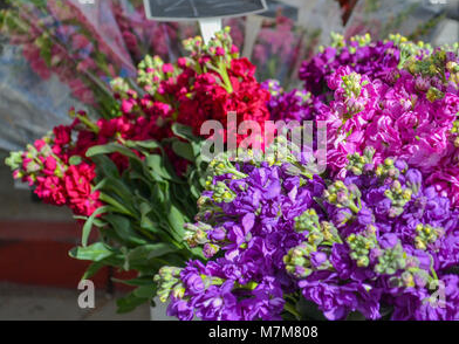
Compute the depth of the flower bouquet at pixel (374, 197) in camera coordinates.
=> 81.7 cm
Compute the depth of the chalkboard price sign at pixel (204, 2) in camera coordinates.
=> 120.1 cm
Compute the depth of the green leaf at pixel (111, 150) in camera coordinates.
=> 110.5 cm
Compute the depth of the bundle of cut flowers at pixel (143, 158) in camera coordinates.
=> 114.2 cm
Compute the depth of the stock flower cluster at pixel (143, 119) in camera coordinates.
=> 114.7 cm
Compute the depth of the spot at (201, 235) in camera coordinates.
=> 84.4 cm
